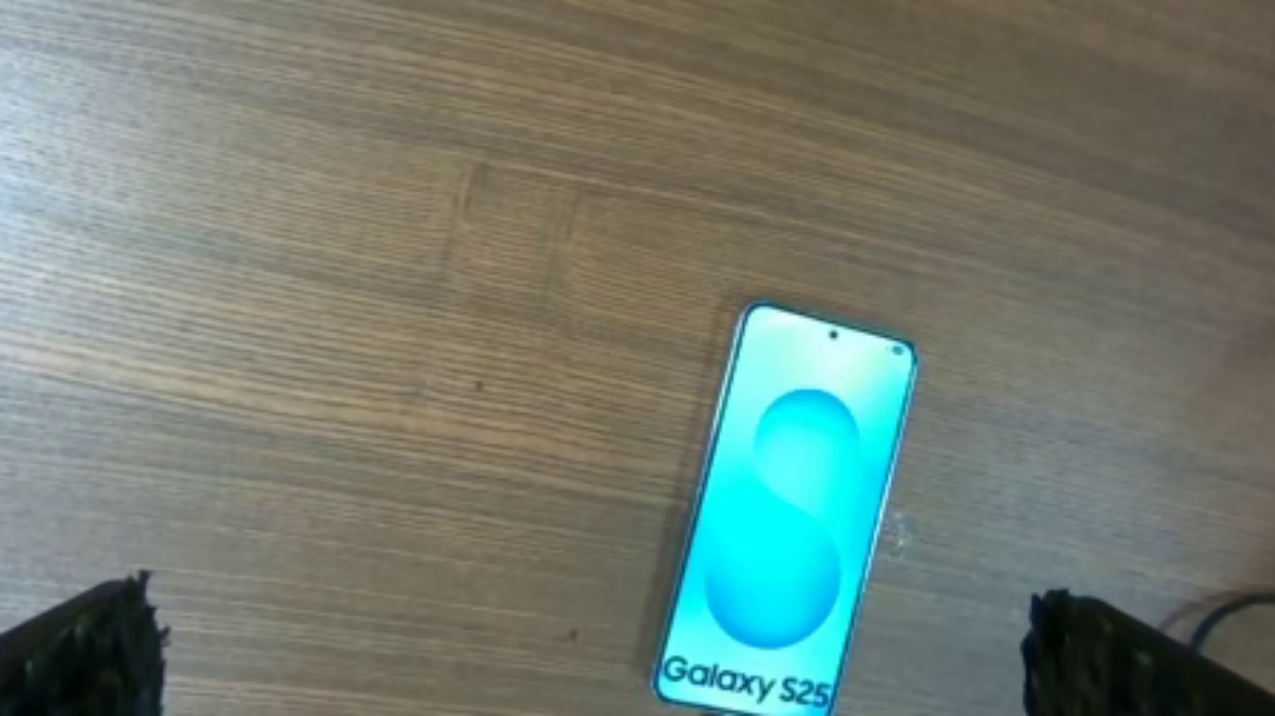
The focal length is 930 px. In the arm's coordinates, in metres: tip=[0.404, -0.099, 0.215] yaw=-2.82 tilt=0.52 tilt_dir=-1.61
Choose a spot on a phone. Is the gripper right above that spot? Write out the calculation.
Phone: at (786, 514)
Spot straight below the gripper: (476, 424)
Error right in the picture ≈ 0.110 m
Error up in the picture ≈ -0.033 m
Picture right, in the arm's axes = (cos(yaw), sin(yaw)) = (cos(-2.82), sin(-2.82)) = (-0.949, -0.316)
Picture up, in the arm's axes = (-sin(yaw), cos(yaw)) = (0.316, -0.949)
Move = error right * picture right + error up * picture up = 0.110 * (-0.949, -0.316) + (-0.033) * (0.316, -0.949) = (-0.115, -0.003) m
New position = tip + move = (0.404, -0.099) + (-0.115, -0.003) = (0.289, -0.102) m
Length of the move = sqrt((-0.115)^2 + (-0.003)^2) = 0.115 m
Lined up (within 0.02 m)? 0.115 >= 0.02, so no
